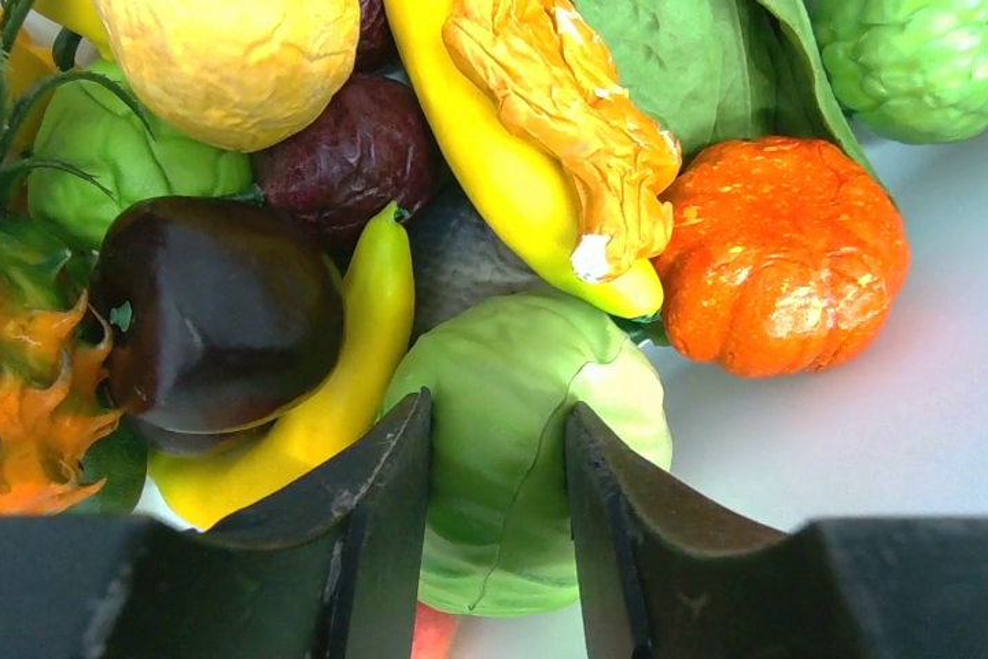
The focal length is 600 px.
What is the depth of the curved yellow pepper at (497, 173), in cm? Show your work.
Real span ≈ 2.1 cm
Edge pixels: (467, 196), (534, 146)
Span in the image = √((534 - 467)² + (196 - 146)²) = 84 px
Distance = focal length × real span / span in the image = 600 × 2.1 / 84 = 15.0 cm
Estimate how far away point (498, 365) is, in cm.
14.2
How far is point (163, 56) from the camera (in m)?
0.13
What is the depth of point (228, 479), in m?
0.22
